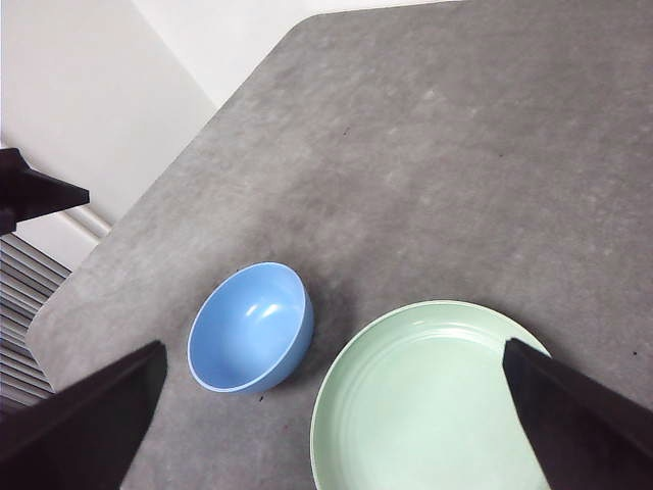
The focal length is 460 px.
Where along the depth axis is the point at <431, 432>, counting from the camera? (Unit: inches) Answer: 14.0 inches
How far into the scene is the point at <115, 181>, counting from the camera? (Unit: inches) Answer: 53.6 inches
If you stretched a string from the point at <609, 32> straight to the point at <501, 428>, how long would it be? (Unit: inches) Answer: 17.8 inches
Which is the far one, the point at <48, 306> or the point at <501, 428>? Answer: the point at <48, 306>
